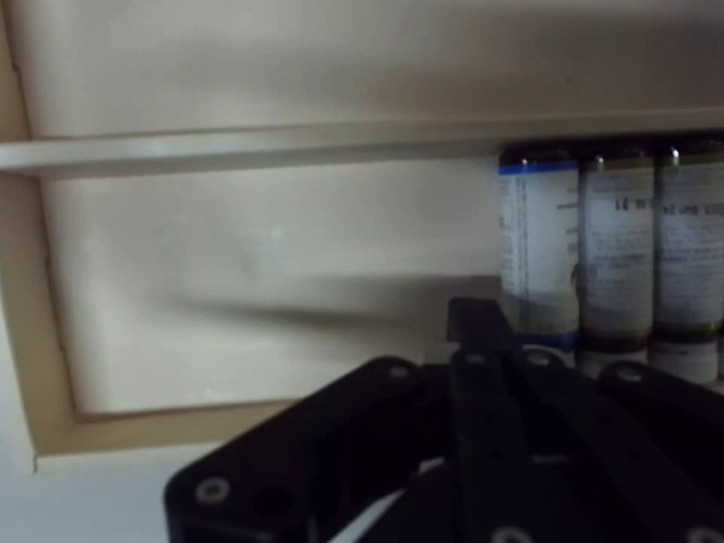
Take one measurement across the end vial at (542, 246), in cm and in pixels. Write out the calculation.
True size ≈ 2.2 cm
Endpoints: (502, 248), (577, 246)
Size in pixels = √((577 − 502)² + (248 − 246)²) = 75 px
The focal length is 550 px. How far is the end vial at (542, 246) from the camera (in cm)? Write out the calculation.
Depth = focal length × true size / size in pixels = 550 × 2.2 / 75 = 16.1 cm
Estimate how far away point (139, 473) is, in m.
0.192
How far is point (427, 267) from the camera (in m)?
0.190
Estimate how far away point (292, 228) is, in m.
0.183
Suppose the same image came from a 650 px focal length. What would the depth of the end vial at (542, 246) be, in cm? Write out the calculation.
Depth = focal length × true size / size in pixels = 650 × 2.2 / 75 = 19.1 cm
